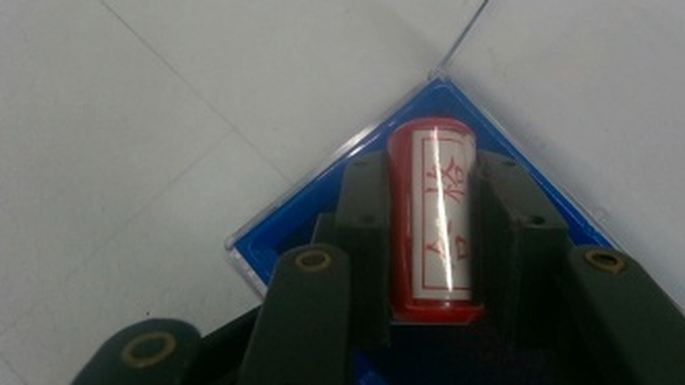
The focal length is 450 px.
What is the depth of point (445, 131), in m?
0.105
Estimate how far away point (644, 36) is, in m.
0.178
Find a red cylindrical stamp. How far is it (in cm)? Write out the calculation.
Location: (431, 143)
Edge pixels: (431, 118), (437, 321)
Apparent size = √((437 − 431)² + (321 − 118)²) = 203 px
True size ≈ 4.5 cm
Depth = focal length × true size ÷ apparent size = 450 × 4.5 ÷ 203 = 10.0 cm
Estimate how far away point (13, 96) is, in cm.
14.9
